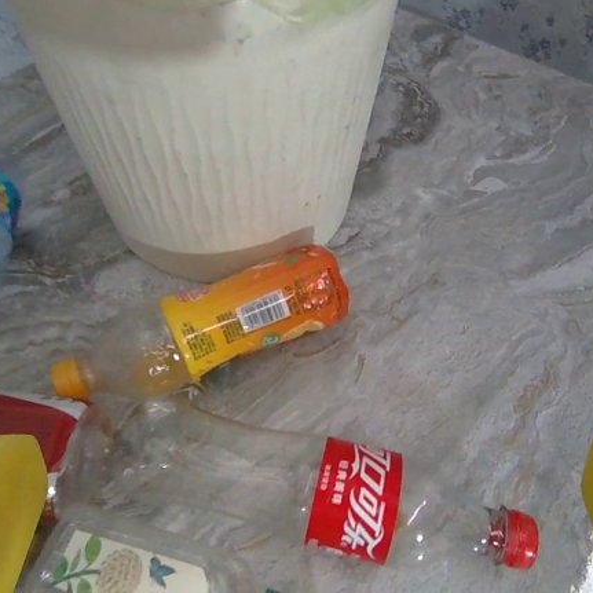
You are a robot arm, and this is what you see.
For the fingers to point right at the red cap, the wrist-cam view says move down.
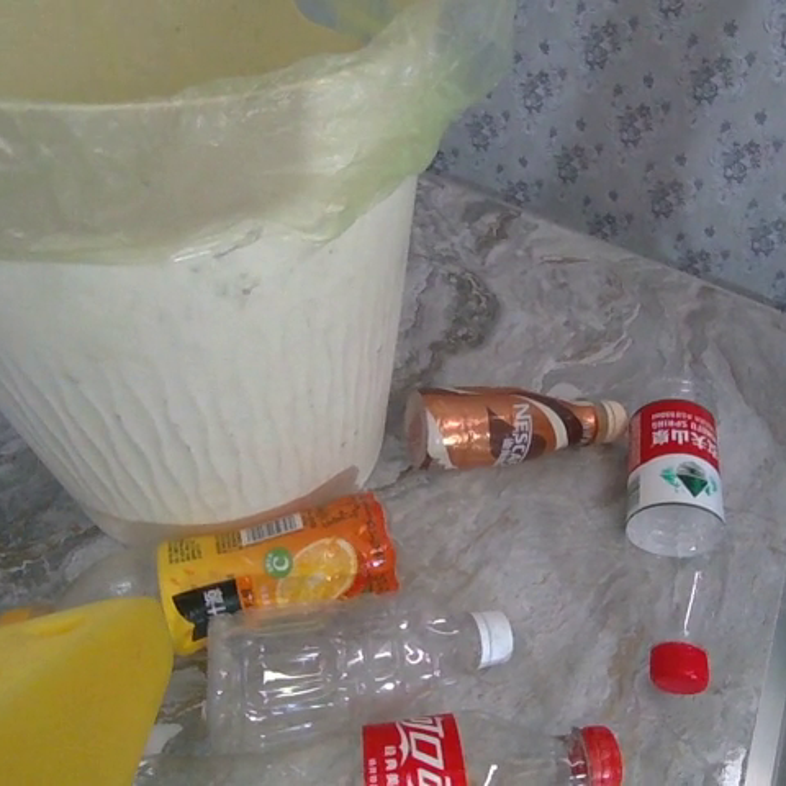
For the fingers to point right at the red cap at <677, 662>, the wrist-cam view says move down.
